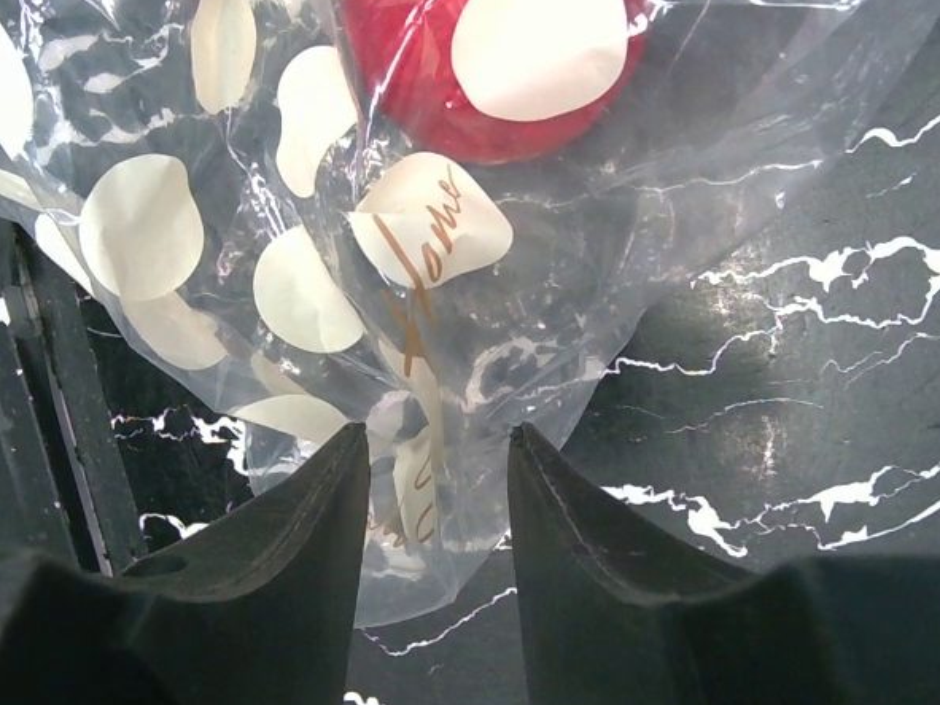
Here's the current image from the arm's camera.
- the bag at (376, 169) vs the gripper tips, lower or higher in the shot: higher
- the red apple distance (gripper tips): 83 mm
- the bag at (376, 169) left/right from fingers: 10 mm to the left
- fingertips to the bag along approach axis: 24 mm
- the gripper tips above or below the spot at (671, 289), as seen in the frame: below
